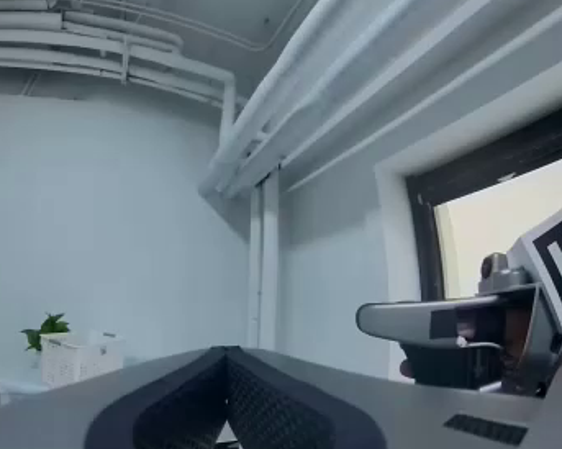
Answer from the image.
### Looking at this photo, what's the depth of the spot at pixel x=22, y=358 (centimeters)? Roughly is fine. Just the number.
89

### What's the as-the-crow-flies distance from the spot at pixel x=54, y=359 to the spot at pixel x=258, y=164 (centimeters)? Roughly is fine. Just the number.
144

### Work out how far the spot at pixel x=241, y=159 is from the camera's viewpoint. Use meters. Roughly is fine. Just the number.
1.66

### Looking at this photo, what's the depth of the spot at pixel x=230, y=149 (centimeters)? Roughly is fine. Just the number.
132

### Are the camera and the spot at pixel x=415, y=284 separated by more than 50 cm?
Yes.

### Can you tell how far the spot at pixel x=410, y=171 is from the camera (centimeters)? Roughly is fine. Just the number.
122

